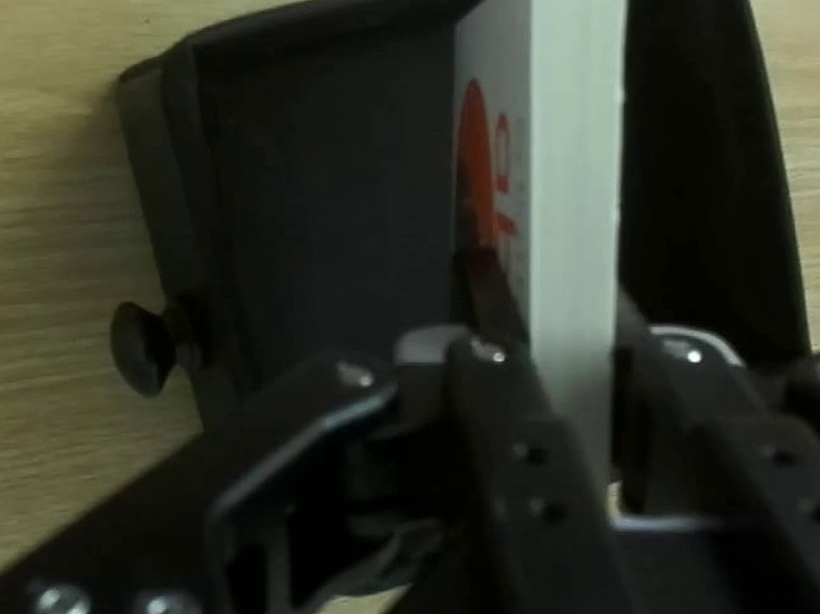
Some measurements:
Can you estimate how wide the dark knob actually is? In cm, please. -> 1.7
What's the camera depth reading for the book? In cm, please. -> 13.0
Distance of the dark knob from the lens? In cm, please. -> 23.0
